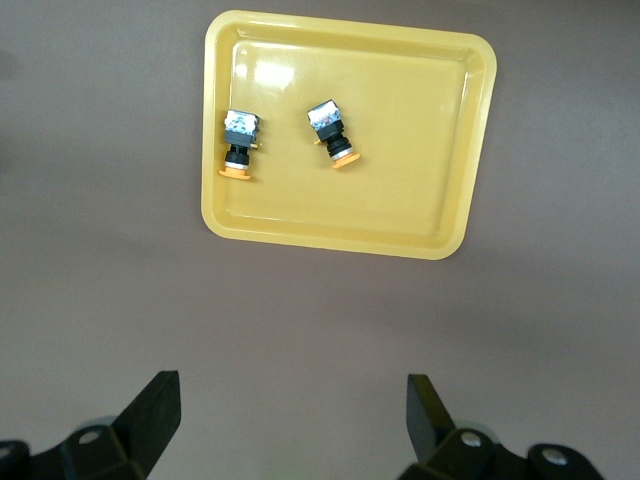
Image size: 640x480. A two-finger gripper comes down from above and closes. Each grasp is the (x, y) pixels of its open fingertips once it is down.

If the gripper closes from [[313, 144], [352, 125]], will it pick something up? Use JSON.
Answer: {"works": true}

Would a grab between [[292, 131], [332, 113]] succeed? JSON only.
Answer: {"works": false, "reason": "finger_hits_object"}

